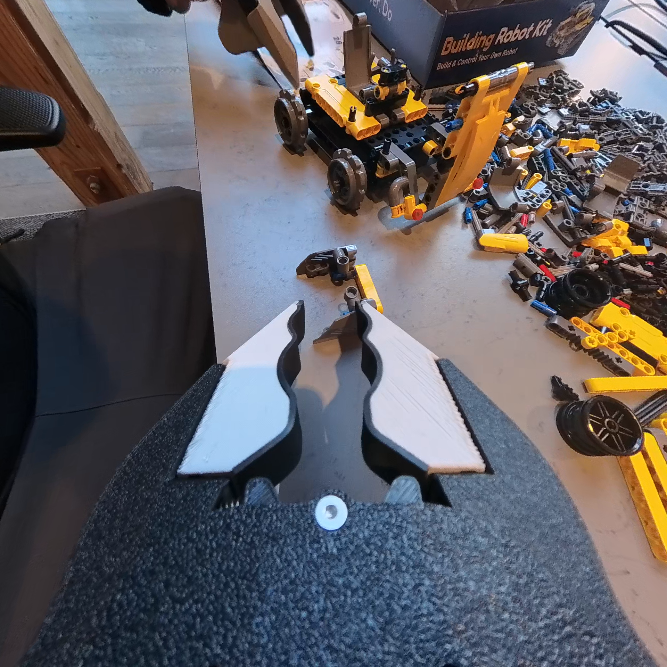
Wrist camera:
Pixel x=650, y=416 has a depth from the camera of one hundred sixty-eight millimetres.
Pixel x=193, y=389 has a depth from the camera of eighty-four millimetres.
Pixel x=269, y=303 has a depth from the camera of one hundred eighty-five millimetres.
Pixel x=312, y=432 has a depth from the camera of one hundred fifty-four millimetres.
